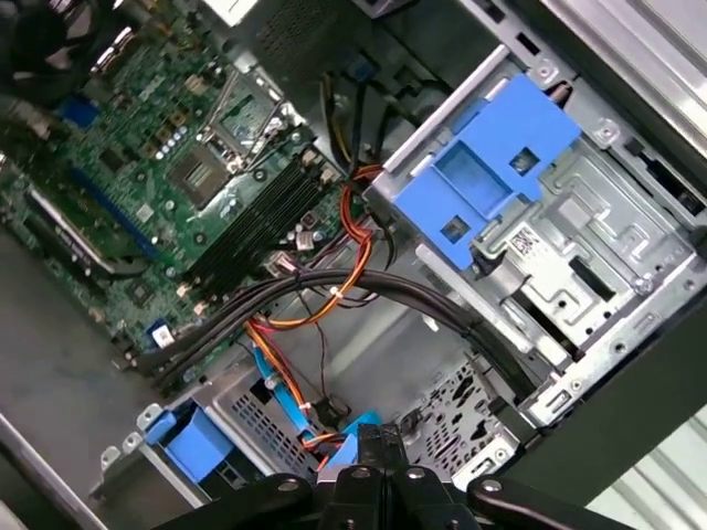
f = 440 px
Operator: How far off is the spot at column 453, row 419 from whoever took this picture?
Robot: approx. 288 mm
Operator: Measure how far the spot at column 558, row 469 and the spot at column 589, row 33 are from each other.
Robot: approx. 193 mm
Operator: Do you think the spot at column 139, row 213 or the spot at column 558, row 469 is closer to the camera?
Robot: the spot at column 558, row 469
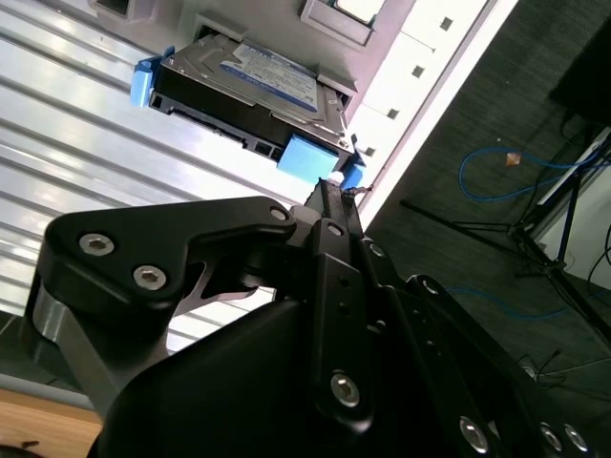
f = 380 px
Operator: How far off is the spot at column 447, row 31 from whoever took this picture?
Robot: approx. 299 mm
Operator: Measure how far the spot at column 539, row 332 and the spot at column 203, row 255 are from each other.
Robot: approx. 1902 mm
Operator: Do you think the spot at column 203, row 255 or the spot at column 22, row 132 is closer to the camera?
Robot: the spot at column 203, row 255
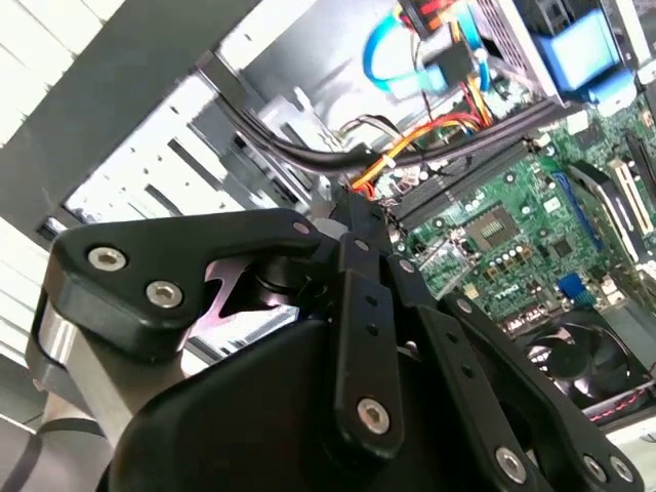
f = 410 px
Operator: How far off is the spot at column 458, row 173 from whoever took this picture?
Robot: approx. 359 mm
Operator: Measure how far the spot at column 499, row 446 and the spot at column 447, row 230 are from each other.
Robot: approx. 342 mm
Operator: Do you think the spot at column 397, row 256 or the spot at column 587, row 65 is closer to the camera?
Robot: the spot at column 397, row 256
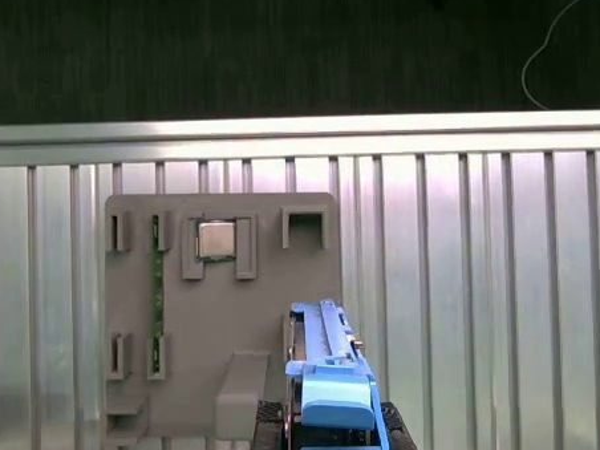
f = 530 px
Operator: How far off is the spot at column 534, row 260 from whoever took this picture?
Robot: approx. 485 mm
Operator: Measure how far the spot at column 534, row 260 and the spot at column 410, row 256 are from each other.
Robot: approx. 115 mm
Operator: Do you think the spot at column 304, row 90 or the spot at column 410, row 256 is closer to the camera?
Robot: the spot at column 410, row 256
